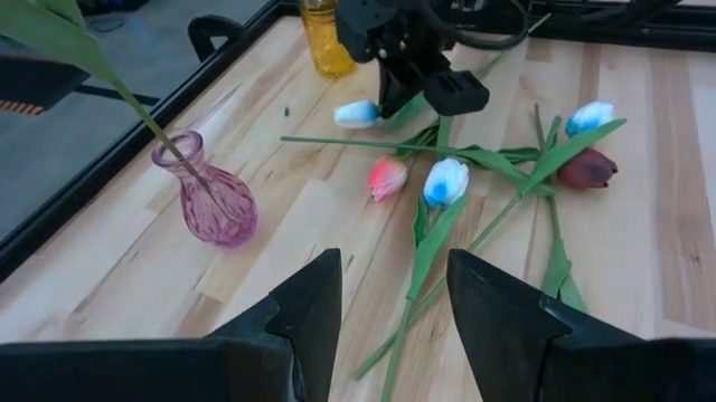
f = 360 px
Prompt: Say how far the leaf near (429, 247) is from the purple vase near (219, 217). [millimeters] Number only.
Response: 174

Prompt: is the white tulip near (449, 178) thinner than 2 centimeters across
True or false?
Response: false

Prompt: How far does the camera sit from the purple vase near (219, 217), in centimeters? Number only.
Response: 29.9

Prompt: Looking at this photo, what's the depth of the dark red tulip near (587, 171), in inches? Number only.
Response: 12.2

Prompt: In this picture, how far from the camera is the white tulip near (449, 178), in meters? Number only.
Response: 0.319

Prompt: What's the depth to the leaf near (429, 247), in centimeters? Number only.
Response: 29.7

